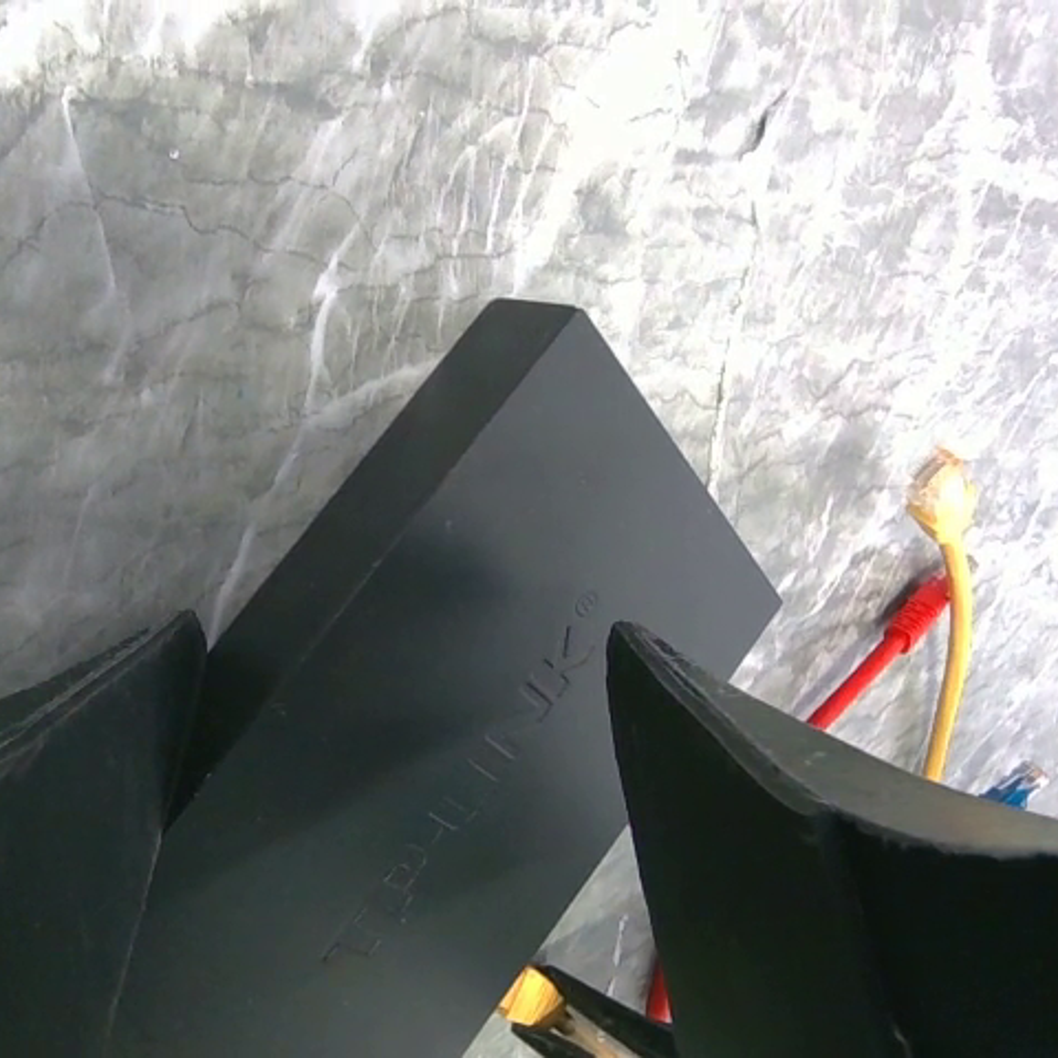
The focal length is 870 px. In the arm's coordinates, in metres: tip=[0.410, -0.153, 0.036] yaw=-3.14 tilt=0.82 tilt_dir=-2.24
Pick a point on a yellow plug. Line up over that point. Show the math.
Yellow plug: pixel (942, 501)
Spot straight below the gripper: (397, 637)
Gap right in the image ≈ 0.202 m
Gap up in the image ≈ -0.002 m
Image right, in the arm's axes = (cos(yaw), sin(yaw)) = (cos(-3.14), sin(-3.14)) = (-1.000, -0.002)
Image up, in the arm's axes = (-sin(yaw), cos(yaw)) = (0.002, -1.000)
Move = gap right × image right + gap up × image up = 0.202 × (-1.000, -0.002) + (-0.002) × (0.002, -1.000) = (-0.202, 0.002) m
Goal = tip + move = (0.410, -0.153) + (-0.202, 0.002) = (0.208, -0.151) m
Distance to move = √((-0.202)² + 0.002²) = 0.202 m
Lined up before the move (within 0.02 m)? 0.202 ≥ 0.02, so no
